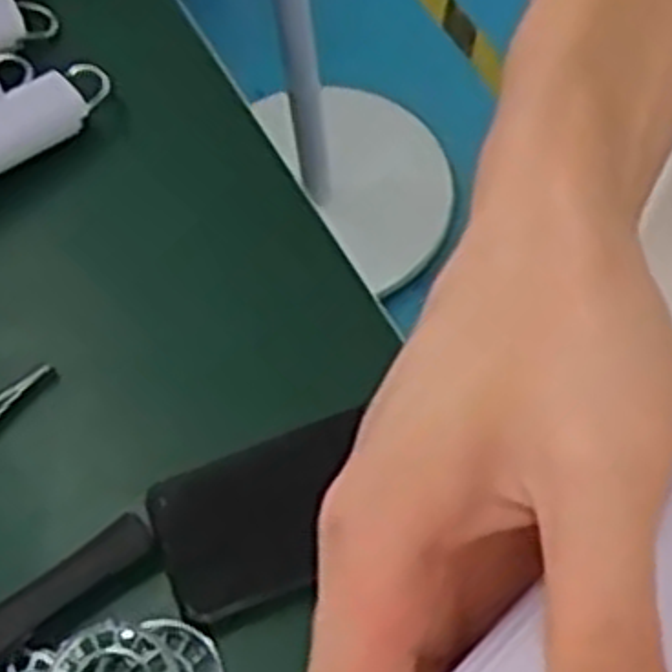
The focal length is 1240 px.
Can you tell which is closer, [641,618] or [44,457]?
[641,618]

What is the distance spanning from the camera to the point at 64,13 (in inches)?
31.53

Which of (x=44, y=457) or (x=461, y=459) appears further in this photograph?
(x=44, y=457)

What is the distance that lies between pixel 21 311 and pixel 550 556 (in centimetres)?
50.8

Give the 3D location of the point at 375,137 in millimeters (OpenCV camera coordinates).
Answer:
(52, -263, 1633)

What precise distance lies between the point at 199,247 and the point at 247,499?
0.14 metres

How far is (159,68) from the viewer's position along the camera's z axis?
75.0 centimetres

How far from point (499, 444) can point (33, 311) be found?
48.9 cm

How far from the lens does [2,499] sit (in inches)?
24.85

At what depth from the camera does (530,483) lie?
22.5cm

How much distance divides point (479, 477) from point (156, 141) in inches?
20.74

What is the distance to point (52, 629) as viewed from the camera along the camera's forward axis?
23.36 inches

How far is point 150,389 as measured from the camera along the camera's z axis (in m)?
0.65

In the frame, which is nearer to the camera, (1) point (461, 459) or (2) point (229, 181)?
(1) point (461, 459)

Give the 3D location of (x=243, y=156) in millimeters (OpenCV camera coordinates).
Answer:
(-50, -98, 678)

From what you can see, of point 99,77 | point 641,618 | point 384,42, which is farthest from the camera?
point 384,42

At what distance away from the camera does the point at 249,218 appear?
656 mm

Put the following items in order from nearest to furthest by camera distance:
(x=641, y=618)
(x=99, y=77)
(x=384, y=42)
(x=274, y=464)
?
(x=641, y=618)
(x=274, y=464)
(x=99, y=77)
(x=384, y=42)

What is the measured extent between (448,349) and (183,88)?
0.53m

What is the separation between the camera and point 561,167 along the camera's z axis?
263 millimetres

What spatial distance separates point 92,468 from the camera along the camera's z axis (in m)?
0.64

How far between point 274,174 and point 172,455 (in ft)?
0.52

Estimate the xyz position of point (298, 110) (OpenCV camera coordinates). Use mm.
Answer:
(-47, -283, 1550)
